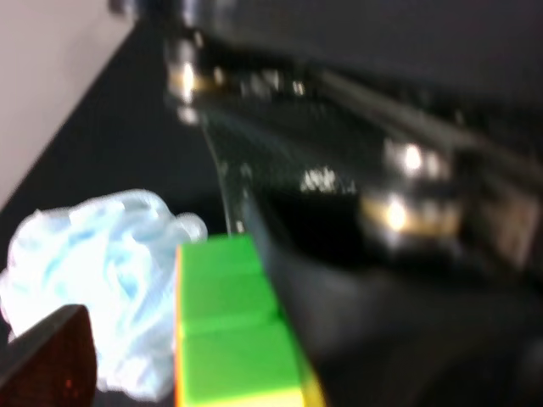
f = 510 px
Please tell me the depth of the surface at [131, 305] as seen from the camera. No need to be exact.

about 0.29 meters

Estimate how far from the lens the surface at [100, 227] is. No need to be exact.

about 0.31 meters

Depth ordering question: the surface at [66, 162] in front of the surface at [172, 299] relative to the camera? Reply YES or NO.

NO

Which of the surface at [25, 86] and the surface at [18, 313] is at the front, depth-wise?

the surface at [18, 313]

